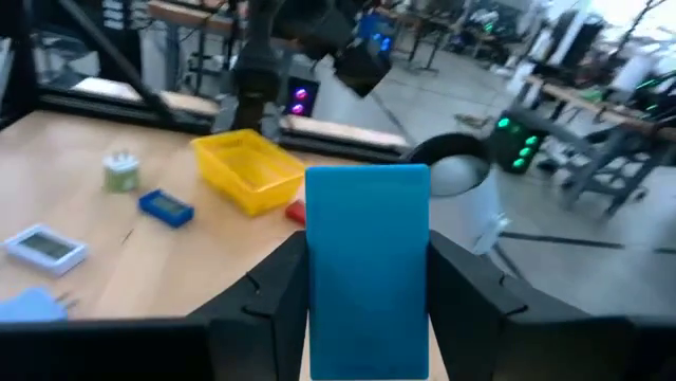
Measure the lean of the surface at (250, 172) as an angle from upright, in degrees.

71

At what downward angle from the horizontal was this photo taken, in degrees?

32

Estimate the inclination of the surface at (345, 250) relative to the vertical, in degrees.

30

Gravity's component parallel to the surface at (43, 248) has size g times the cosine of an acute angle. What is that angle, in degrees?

89

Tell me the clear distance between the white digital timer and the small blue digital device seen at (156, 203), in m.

0.090

